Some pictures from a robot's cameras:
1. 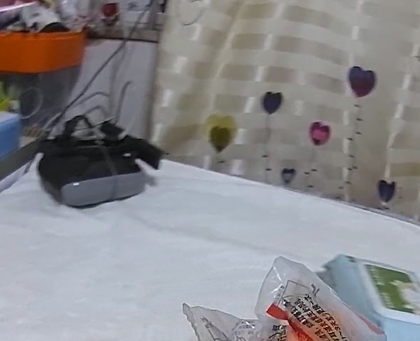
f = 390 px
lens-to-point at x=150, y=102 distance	714 mm
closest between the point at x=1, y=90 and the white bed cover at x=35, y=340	The white bed cover at x=35, y=340
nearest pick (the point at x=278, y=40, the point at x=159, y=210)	The point at x=159, y=210
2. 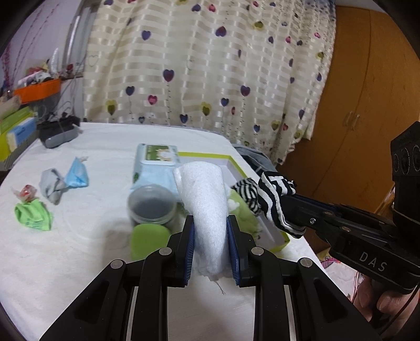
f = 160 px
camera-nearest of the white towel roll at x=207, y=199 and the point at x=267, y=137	The white towel roll at x=207, y=199
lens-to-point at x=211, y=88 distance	721 mm
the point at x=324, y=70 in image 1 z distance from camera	737 mm
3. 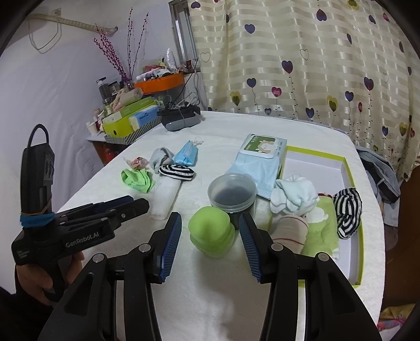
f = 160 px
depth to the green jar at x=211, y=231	180 mm
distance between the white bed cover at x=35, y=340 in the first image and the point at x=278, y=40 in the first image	627 mm
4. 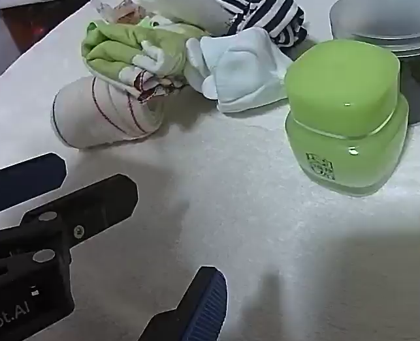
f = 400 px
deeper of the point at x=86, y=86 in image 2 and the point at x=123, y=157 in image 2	The point at x=86, y=86 in image 2
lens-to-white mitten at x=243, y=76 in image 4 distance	218 mm
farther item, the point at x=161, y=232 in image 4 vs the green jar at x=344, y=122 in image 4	The point at x=161, y=232 in image 4
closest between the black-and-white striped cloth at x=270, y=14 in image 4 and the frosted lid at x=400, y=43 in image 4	The frosted lid
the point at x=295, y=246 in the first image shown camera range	462 mm
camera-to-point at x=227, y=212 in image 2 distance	122 mm
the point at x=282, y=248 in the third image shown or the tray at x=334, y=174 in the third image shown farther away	The tray at x=334, y=174 in the third image shown
